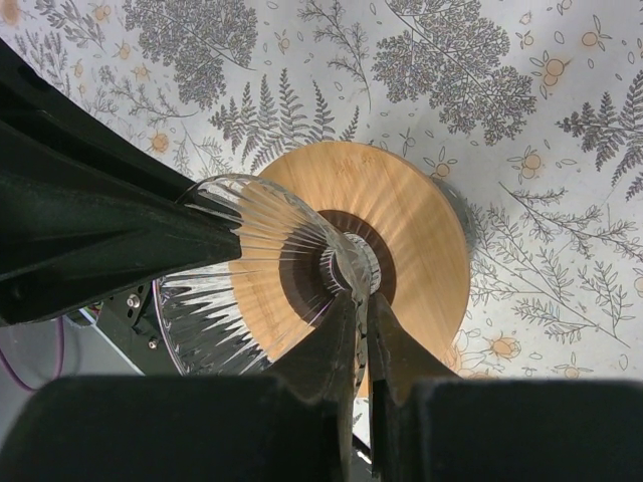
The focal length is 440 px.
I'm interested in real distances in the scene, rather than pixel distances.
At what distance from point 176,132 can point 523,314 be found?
1.121ft

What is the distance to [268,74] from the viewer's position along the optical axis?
364 mm

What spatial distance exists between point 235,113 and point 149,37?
120 mm

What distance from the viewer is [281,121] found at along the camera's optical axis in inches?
14.35

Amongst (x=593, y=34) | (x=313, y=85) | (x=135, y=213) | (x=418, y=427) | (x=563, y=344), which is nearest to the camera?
(x=418, y=427)

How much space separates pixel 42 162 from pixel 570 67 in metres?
0.281

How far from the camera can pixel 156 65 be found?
1.374 feet

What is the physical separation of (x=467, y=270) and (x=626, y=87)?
0.175m

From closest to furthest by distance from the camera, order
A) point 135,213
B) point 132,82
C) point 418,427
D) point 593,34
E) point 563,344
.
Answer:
point 418,427, point 135,213, point 593,34, point 563,344, point 132,82

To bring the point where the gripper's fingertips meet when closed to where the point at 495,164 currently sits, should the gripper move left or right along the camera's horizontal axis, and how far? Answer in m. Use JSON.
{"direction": "right", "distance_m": 0.106}

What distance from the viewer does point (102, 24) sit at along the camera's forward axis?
442mm

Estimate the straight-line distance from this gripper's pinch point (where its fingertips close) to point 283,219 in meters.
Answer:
0.078

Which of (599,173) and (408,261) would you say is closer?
(408,261)

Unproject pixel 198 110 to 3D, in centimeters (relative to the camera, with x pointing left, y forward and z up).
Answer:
(10.9, 40.4, 11.7)

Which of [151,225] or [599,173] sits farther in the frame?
[599,173]

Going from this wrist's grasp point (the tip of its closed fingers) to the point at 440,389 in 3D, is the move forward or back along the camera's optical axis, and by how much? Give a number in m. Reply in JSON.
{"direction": "back", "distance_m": 0.116}

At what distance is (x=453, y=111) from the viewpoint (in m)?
0.297

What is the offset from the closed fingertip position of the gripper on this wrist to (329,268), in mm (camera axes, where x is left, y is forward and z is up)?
(10, 77, 6)

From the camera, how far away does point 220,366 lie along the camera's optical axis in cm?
21.8

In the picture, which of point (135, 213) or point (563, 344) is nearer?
point (135, 213)

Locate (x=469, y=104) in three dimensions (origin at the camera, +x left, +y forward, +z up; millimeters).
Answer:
(-102, 291, 94)

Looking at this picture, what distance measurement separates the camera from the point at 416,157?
315mm

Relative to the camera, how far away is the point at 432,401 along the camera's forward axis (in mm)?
32

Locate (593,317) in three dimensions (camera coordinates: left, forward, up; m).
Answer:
(-0.183, 0.274, -0.052)

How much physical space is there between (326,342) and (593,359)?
26.6cm

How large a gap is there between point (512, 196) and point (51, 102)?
0.849 feet

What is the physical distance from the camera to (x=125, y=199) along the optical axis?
14.1 cm
